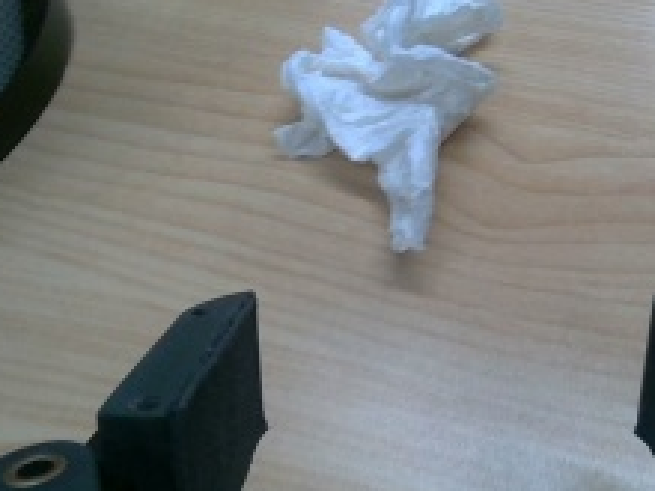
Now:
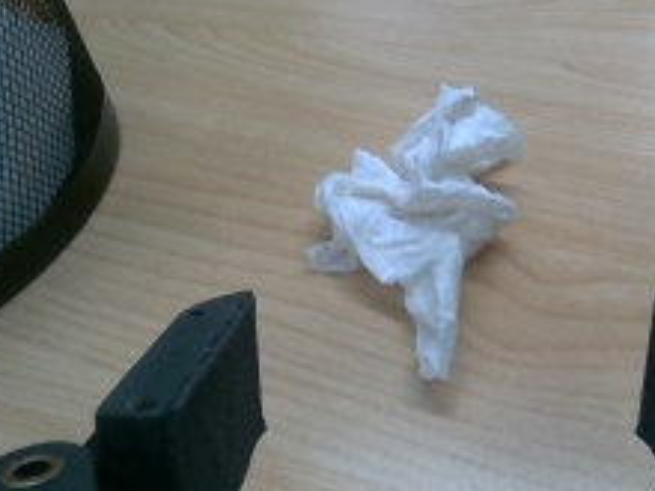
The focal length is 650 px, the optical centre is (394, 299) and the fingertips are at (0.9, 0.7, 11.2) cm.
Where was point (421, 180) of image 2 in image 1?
[391, 47]
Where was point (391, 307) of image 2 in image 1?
[365, 189]
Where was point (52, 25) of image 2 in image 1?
out of view
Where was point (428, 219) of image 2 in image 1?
[403, 98]
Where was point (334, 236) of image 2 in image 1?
[304, 116]
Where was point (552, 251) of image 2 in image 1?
[535, 128]
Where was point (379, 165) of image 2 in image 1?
[350, 43]
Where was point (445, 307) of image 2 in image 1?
[419, 177]
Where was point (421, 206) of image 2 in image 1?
[395, 86]
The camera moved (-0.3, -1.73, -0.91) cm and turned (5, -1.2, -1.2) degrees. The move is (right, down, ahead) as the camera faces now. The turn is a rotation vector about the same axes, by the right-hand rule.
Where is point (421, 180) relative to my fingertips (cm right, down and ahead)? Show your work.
Match in image 1: (391, 47)
Lens distortion: small
Corrected for the turn = (391, 47) rotated by (-5, 1.2, 1.2) degrees = (409, 110)
Parallax in y = 110 - 180 = -70 px
Pixels from centre = 110 - 299 = -189 px
Depth = (focal length * move down - pixels from centre * move ahead) / parallax = (650 * (-1.73) - (-189) * (-0.91)) / (-70) = (-1124.5 - 171.99) / (-70) = -1296.49 / (-70) = 18.5 cm
Right of the camera = (x - centre x) * depth / focal length = (421 - 394) * 18.5 / 650 = 0.8 cm
Down from the camera = (y - centre y) * depth / focal length = (180 - 299) * 18.5 / 650 = -3.4 cm
Offset = (right, down, depth) - fingertips = (0.8, -3.4, 18.5) - (0.9, 0.7, 11.2) = (-0.1, -4.1, 7.3) cm
If I closed now, would that point be between the fingertips? no
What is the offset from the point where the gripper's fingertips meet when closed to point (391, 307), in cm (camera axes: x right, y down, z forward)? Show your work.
Match in image 1: (365, 189)
Lens distortion: small
Corrected for the turn = (365, 189) rotated by (-5, 1.2, 1.2) degrees = (381, 246)
Parallax in y = 246 - 307 = -61 px
Pixels from centre = 246 - 299 = -53 px
Depth = (focal length * move down - pixels from centre * move ahead) / parallax = (650 * (-1.73) - (-53) * (-0.91)) / (-61) = (-1124.5 - 48.23) / (-61) = -1172.73 / (-61) = 19.2 cm
Right of the camera = (x - centre x) * depth / focal length = (391 - 394) * 19.2 / 650 = -0.1 cm
Down from the camera = (y - centre y) * depth / focal length = (307 - 299) * 19.2 / 650 = 0.2 cm
Offset = (right, down, depth) - fingertips = (-0.1, 0.2, 19.2) - (0.9, 0.7, 11.2) = (-1.0, -0.5, 8.0) cm
If I closed now, would that point be between the fingertips? no
